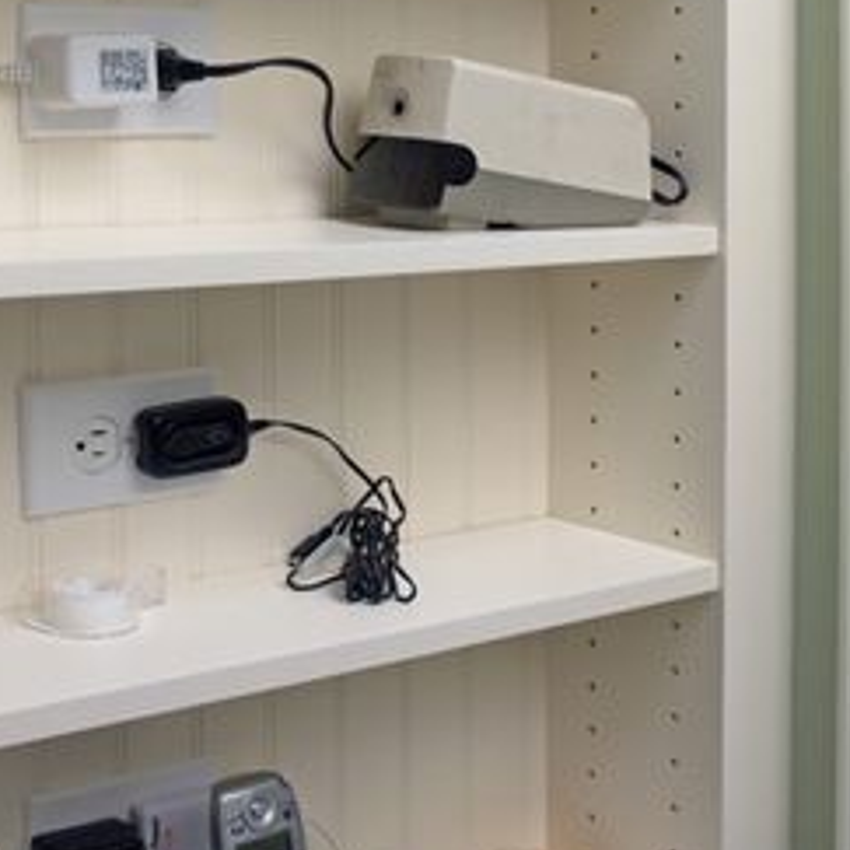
Question: width of the gray electronic device at pixel [498, 148]? Round it.
Answer: 0.1 m

Question: How far is it from the white outlet plate at pixel [96, 442] over to the gray electronic device at pixel [498, 148]? Round it.
Answer: 0.3 m

